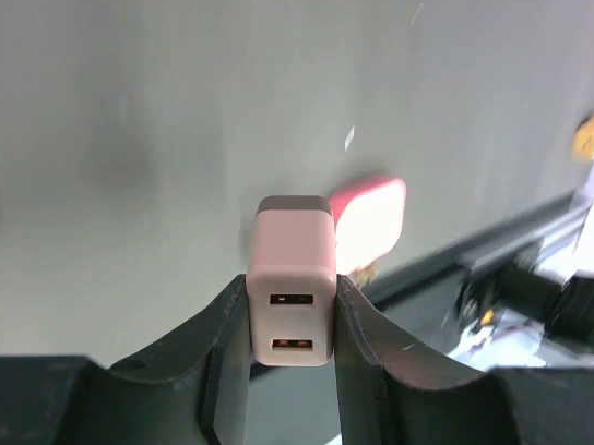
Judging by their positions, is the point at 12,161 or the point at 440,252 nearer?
the point at 12,161

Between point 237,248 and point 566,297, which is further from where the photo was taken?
point 566,297

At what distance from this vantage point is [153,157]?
18.8 cm

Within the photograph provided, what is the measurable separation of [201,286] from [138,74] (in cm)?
11.2

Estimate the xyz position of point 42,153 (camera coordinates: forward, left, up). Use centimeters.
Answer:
(15.8, 9.6, 2.6)

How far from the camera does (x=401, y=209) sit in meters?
0.305

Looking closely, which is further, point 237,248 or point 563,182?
point 563,182

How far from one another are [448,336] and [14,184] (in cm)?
45.4

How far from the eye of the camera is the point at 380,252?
30.5 centimetres

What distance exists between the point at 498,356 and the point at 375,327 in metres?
0.652

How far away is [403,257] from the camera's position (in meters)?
0.364

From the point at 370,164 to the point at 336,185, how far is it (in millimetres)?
33

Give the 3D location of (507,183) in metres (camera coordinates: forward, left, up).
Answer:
(0.457, -0.224, 0.041)

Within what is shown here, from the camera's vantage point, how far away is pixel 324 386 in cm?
34.5

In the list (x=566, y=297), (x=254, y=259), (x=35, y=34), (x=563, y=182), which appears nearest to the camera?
(x=254, y=259)

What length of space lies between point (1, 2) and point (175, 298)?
0.471ft

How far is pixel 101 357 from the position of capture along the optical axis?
20.4 centimetres

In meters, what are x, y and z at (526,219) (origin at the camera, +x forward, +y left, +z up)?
(0.558, -0.300, 0.003)

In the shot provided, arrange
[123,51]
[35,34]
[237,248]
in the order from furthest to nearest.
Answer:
1. [237,248]
2. [123,51]
3. [35,34]

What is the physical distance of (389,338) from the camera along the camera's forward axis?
88 millimetres

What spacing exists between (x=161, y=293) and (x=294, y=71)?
133 mm

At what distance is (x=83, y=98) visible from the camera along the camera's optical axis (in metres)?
0.161

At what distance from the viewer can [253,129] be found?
0.716 feet
